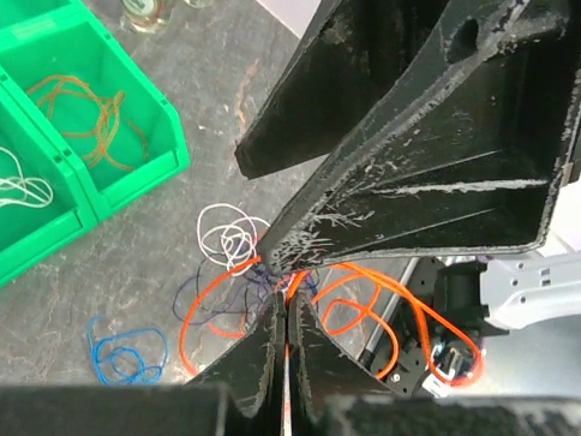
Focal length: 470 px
### Report the depth value at the surface at (316, 345). Report lengths in m. Format: JSON
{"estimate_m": 0.099}

### Find which of the surface at (413, 364) and the surface at (151, 165) lies farther from the camera. Format: JSON
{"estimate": "surface at (413, 364)"}

### I need to know if the surface at (58, 60) is closer than 0.9 meters to the camera. Format: JSON
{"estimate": true}

### Length of the straight line joining the surface at (413, 364) and the surface at (151, 165) (m)? Format: JSON
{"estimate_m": 0.389}

### Estimate the distance between the camera and the surface at (379, 174). Report lengths in m. Format: JSON
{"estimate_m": 0.123}

### How far apart, point to point, are the surface at (305, 47) and the surface at (316, 345) (m)? Format: JSON
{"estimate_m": 0.104}

### Give the depth of the surface at (305, 47) relative to the camera. Report lengths in m. Format: JSON
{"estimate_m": 0.160}

### Can you tell how far the surface at (209, 137) is from the camera (m)? Format: JSON
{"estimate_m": 0.590}

